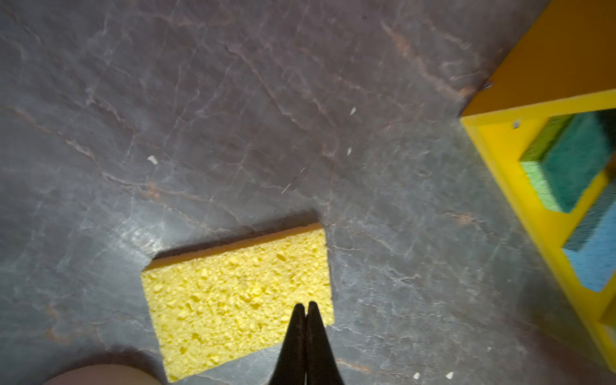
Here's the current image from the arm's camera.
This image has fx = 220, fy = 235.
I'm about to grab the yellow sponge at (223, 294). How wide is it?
7.6 cm
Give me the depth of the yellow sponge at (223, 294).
14.5 cm
